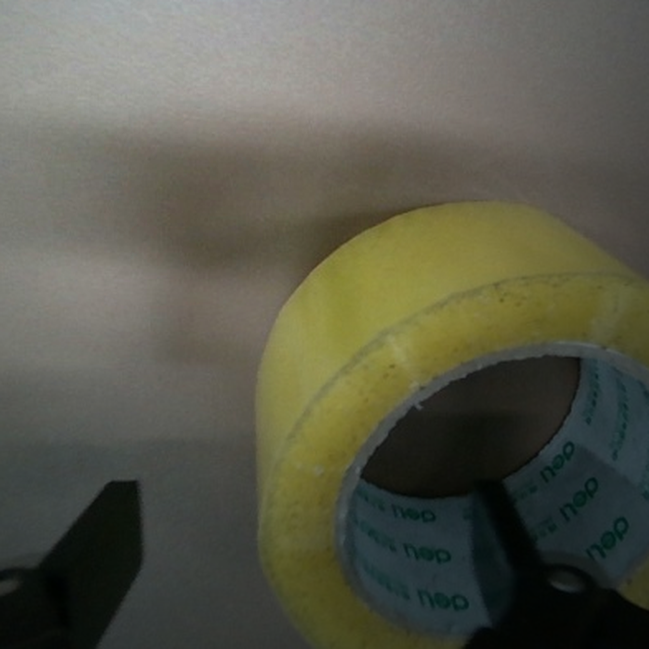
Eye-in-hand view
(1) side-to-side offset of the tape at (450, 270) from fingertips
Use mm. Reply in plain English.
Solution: To be in line with the tape at (450, 270), the fingertips should slide 30 mm right.
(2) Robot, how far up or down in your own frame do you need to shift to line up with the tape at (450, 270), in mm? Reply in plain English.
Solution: In the wrist camera image, the vertical offset of the tape at (450, 270) from the gripper's pointing line is 63 mm up.
